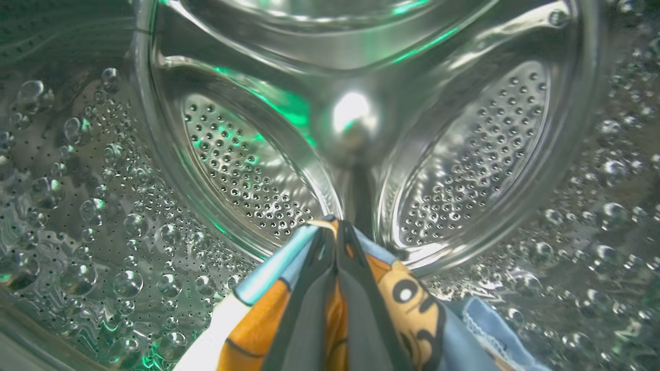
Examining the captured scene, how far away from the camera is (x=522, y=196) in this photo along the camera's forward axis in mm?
282

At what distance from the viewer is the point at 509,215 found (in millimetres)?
282

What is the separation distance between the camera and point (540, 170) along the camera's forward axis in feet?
0.886

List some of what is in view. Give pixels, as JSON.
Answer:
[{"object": "clothes", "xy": [408, 304]}]
